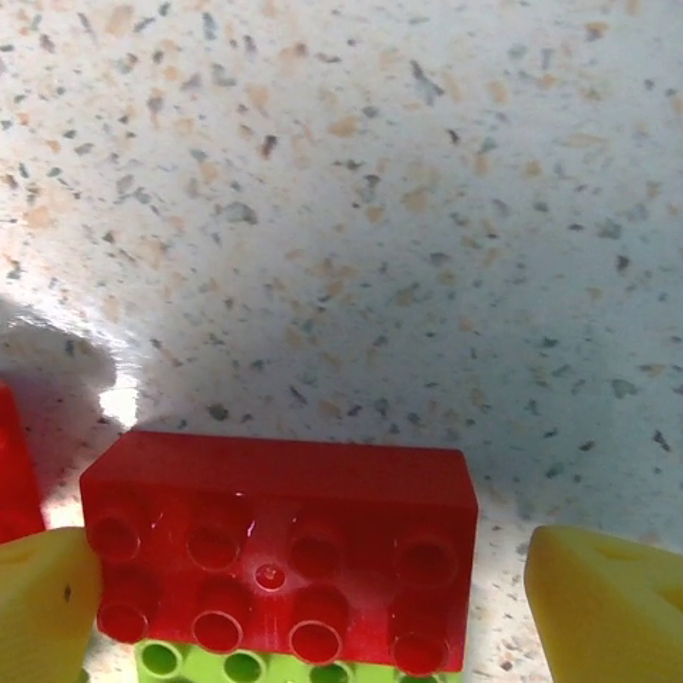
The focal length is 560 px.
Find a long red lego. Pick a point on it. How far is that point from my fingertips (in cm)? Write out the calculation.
Where the fingertips would meet: pixel (312, 554), depth ≈ 9.3 cm
Long red lego: pixel (322, 554), depth ≈ 8.5 cm
Forward = object depth - fingertip depth = 8.5 - 9.3 = -0.8 cm
Right of the fingertips ≈ 0.1 cm
Down from the fingertips ≈ -0.3 cm
Distance = sqrt(forward^2 + right^2 + down^2) = sqrt((-0.8)^2 + 0.1^2 + (-0.3)^2) = 0.9 cm
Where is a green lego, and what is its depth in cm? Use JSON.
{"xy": [164, 662], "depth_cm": 10.5}
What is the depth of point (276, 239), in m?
0.10
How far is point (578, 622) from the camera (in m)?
0.08
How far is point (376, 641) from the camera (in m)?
0.09
